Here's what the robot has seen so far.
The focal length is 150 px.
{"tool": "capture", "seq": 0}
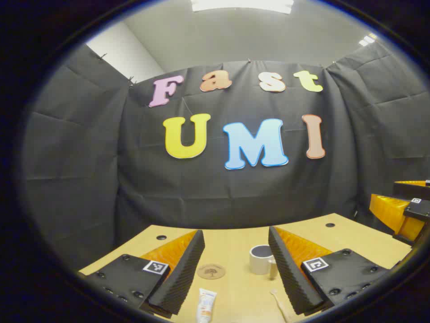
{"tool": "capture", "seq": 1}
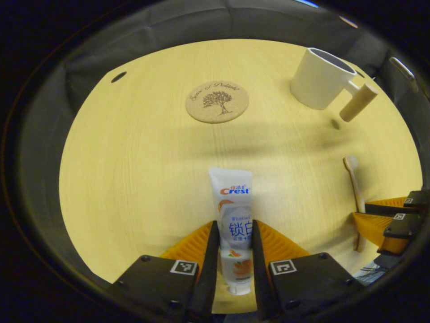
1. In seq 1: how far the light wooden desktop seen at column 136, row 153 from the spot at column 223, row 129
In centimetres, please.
12.5
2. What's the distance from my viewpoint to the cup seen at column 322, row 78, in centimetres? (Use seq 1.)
12.1
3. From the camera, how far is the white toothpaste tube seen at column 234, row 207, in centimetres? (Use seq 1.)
12.2
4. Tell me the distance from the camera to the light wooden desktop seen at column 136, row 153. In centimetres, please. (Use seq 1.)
18.1
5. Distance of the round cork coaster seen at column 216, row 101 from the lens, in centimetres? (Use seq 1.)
19.3
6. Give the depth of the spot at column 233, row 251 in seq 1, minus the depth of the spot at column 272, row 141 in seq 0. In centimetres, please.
-82.6
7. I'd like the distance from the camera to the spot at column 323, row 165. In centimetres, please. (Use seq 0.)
83.0
